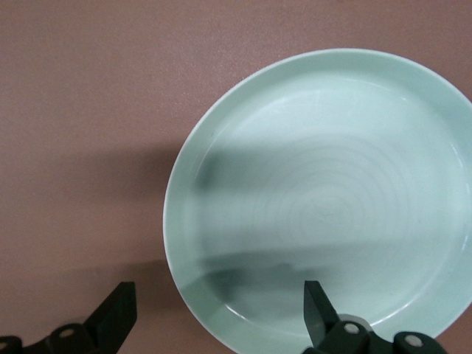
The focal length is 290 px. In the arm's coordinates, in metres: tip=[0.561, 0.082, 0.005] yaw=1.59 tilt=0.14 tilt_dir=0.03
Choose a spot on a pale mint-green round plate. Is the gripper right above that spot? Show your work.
Pale mint-green round plate: pixel (325, 172)
Spot straight below the gripper: (221, 274)
Offset right in the image ≈ 0.062 m
Offset up in the image ≈ 0.064 m
Image right, in the arm's axes = (cos(yaw), sin(yaw)) = (cos(1.59), sin(1.59)) = (-0.019, 1.000)
Image up, in the arm's axes = (-sin(yaw), cos(yaw)) = (-1.000, -0.019)
Move = offset right × image right + offset up × image up = 0.062 × (-0.019, 1.000) + 0.064 × (-1.000, -0.019) = (-0.065, 0.061) m
Goal = tip + move = (0.561, 0.082) + (-0.065, 0.061) = (0.496, 0.143) m
Length of the move = √((-0.065)² + 0.061²) = 0.089 m
Lined up (within 0.02 m)? 0.089 ≥ 0.02, so no
